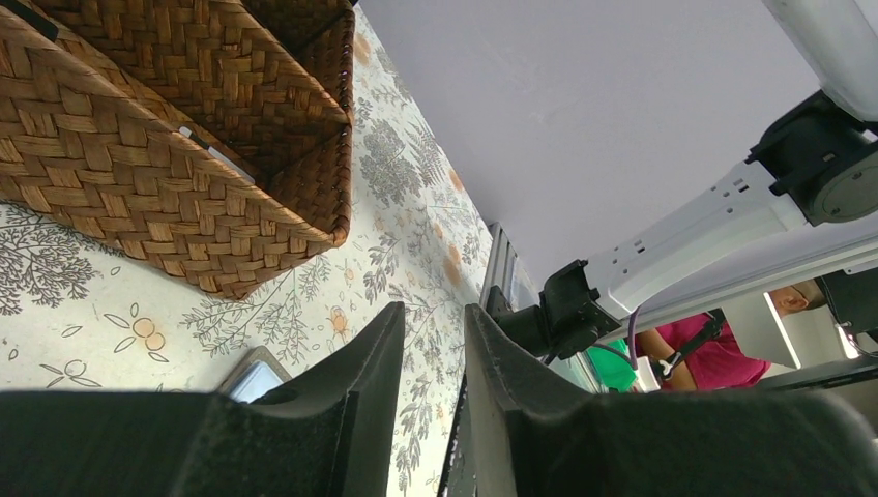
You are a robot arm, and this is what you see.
gripper tip distance to the basket at <101, 166>: 13.1 cm.
